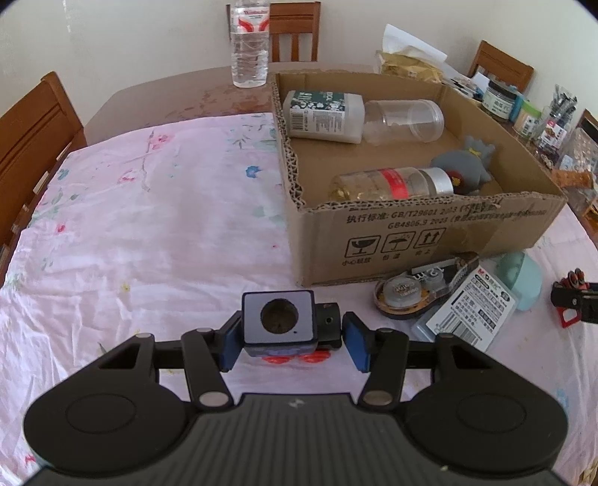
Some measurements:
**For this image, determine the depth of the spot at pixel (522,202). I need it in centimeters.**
14.7

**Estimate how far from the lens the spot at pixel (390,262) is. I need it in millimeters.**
179

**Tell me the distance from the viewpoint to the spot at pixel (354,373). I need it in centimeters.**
15.6

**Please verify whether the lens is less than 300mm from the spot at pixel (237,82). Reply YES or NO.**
NO

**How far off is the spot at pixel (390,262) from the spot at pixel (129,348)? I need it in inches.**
6.2

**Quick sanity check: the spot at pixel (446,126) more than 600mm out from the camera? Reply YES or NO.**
NO

